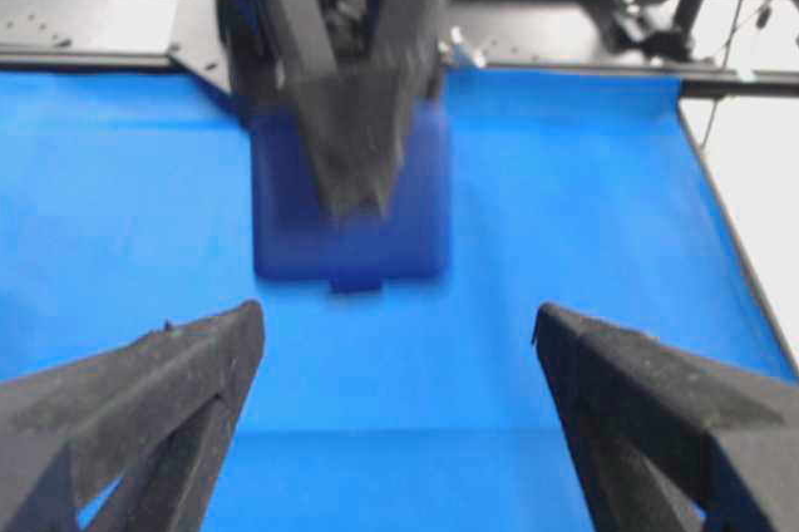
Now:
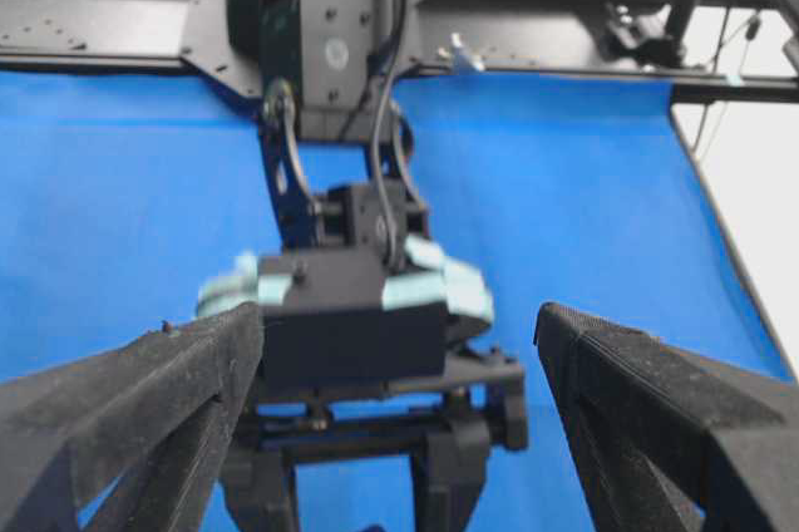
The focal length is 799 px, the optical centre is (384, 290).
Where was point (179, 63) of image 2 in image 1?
[168, 61]
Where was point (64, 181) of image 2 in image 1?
[47, 187]
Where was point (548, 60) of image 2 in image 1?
[552, 54]
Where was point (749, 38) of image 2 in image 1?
[759, 27]
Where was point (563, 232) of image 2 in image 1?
[567, 238]
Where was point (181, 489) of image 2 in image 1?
on the gripper
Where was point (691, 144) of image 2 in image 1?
[699, 143]
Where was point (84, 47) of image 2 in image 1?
[69, 43]
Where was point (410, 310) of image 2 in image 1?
moved
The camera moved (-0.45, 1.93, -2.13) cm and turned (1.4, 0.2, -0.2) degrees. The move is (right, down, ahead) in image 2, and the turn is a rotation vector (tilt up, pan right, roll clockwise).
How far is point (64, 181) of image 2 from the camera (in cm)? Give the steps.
Same point in image 1: (47, 187)
Lens distortion: small
With the camera's turn undone = (47, 187) rotated by (-1.4, -0.2, 0.2) degrees = (45, 205)
Disparity in y = 205 - 181 = 24 px
Pixels from centre = 205 - 290 = -85 px
Depth = (focal length * move down - pixels from centre * move ahead) / disparity = (799 * 1.93 - (-85) * (-2.13)) / 24 = (1542.07 - 181.05) / 24 = 1361.02 / 24 = 56.7 cm
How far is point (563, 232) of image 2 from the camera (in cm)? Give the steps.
Same point in image 1: (567, 238)
Lens distortion: small
With the camera's turn undone = (567, 238) rotated by (-1.4, -0.2, 0.2) degrees = (564, 258)
Disparity in y = 258 - 232 = 26 px
Pixels from centre = 258 - 290 = -32 px
Depth = (focal length * move down - pixels from centre * move ahead) / disparity = (799 * 1.93 - (-32) * (-2.13)) / 26 = (1542.07 - 68.16) / 26 = 1473.91 / 26 = 56.7 cm
